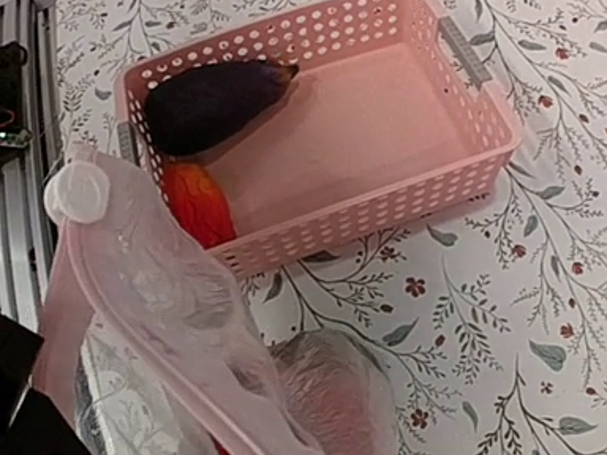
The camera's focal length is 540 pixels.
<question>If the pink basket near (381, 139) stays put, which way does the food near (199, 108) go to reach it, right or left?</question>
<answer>right</answer>
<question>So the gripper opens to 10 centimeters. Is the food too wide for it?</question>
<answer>no</answer>
